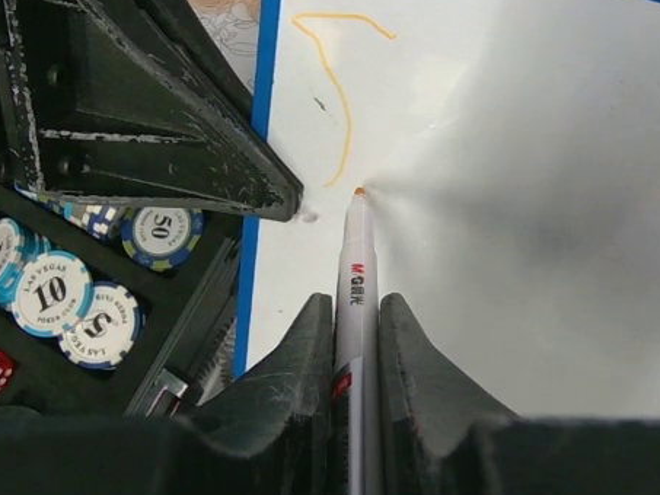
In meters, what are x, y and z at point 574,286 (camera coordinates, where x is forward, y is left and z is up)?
(0.191, -0.076, -0.012)

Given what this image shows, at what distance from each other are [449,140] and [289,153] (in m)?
0.053

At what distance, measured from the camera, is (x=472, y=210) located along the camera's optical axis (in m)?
0.191

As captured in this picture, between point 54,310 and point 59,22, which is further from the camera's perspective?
point 54,310

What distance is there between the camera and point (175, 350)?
283 mm

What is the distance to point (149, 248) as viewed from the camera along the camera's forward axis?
11.69 inches

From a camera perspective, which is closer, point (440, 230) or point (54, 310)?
point (440, 230)

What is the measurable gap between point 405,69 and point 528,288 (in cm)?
8.0

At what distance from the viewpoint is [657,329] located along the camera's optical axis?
7.36 inches

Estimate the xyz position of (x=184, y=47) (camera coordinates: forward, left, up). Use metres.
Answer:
(0.191, 0.044, 0.061)

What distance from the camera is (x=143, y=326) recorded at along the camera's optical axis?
286 mm

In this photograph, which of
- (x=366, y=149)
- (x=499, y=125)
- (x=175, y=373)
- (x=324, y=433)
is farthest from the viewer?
(x=175, y=373)

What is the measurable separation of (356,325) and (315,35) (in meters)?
0.091

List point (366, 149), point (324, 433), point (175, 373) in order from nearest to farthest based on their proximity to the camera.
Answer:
point (324, 433)
point (366, 149)
point (175, 373)

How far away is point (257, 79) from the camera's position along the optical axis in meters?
0.192

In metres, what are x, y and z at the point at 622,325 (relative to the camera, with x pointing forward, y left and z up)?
(0.191, -0.091, -0.024)

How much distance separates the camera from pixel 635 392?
203 millimetres

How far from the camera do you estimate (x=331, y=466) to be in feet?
0.315

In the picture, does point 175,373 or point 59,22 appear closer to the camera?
point 59,22

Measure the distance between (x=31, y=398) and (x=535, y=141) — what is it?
9.86 inches

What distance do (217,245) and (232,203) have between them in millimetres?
87

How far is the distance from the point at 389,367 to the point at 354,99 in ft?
0.341

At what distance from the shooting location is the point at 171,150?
20.0cm
